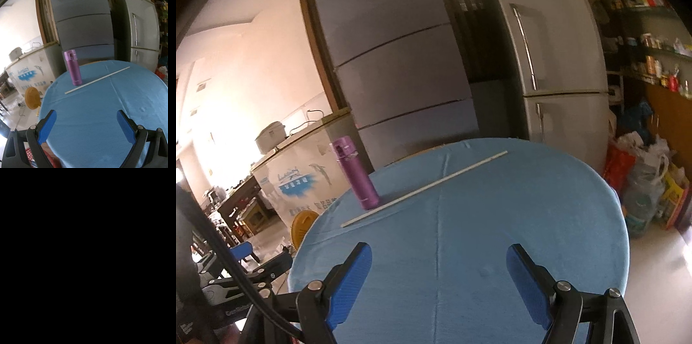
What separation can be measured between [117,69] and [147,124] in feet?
1.59

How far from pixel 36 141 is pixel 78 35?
2.797 ft

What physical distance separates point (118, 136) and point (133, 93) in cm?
24.4

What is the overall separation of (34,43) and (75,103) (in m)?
1.58

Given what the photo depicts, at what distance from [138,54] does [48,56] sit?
3.736ft

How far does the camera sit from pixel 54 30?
1250 millimetres

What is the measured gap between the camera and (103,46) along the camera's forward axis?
75.7 cm

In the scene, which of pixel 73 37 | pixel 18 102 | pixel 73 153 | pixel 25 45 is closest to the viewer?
pixel 73 153

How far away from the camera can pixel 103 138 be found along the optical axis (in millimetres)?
226

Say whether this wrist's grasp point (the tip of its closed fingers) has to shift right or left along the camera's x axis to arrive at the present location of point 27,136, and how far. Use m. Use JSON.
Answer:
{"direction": "left", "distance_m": 0.059}

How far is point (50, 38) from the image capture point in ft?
4.43

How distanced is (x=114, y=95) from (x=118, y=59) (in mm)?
1212

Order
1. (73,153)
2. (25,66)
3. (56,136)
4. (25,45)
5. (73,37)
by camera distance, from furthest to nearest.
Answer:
(25,45)
(25,66)
(73,37)
(56,136)
(73,153)

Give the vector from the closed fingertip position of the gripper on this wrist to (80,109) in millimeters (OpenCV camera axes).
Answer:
(-19, 73, 226)

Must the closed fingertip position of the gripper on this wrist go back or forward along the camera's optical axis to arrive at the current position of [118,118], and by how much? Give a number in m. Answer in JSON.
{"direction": "back", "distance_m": 0.025}

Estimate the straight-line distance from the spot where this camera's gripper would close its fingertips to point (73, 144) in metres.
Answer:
0.20

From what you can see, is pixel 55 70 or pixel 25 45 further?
pixel 25 45

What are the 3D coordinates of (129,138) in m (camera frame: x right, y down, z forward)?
(0.051, 0.060, 0.061)

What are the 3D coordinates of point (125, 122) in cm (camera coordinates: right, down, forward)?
(5.1, 4.7, 7.9)

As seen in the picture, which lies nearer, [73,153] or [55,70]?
[73,153]

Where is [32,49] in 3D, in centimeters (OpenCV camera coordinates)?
(-107.8, -74.6, 128.6)

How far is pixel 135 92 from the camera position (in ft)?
1.20

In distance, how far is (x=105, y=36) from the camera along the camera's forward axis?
2.257 ft

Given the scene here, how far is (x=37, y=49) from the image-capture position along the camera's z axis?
0.83 metres

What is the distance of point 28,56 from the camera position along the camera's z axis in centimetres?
87.7

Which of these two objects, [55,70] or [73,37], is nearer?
[73,37]

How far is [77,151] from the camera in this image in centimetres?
19.7
